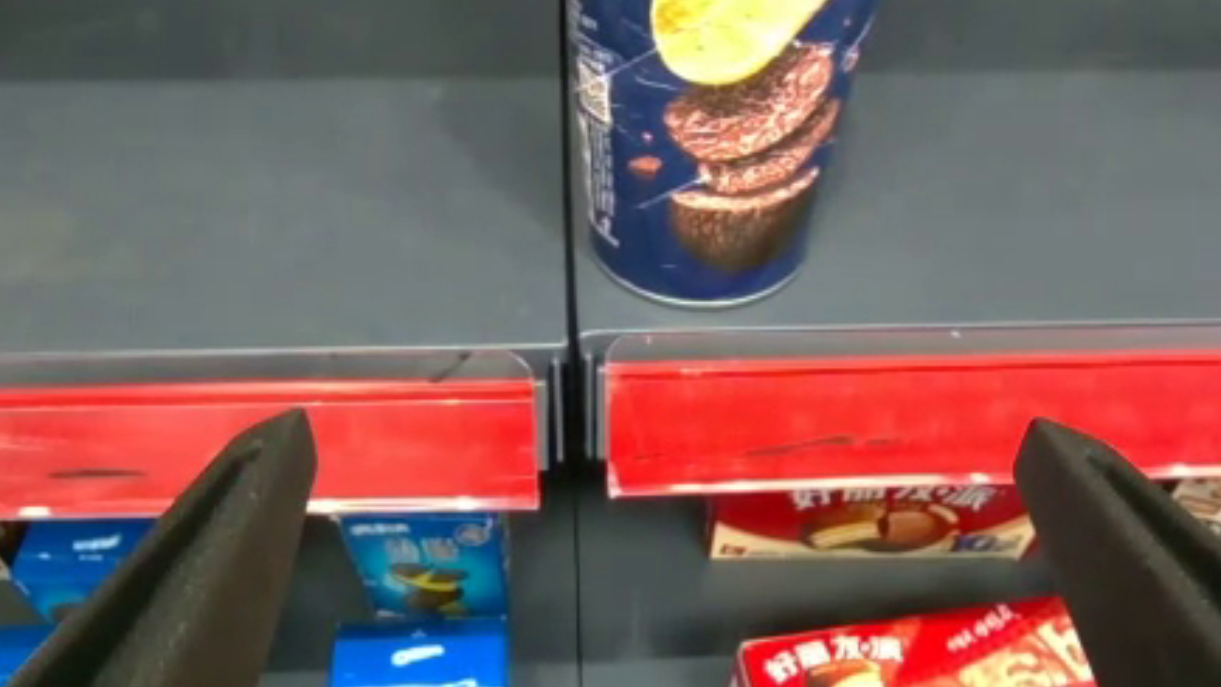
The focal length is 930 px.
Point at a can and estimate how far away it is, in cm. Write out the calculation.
Location: (713, 159)
Opposite edges: (580, 136), (834, 136)
Apparent size = 834 - 580 = 254 px
Actual size ≈ 6.5 cm
Depth = focal length · actual size / apparent size = 930 · 6.5 / 254 = 23.8 cm
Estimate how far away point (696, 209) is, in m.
0.241
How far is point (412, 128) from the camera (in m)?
0.308
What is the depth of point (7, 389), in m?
0.259
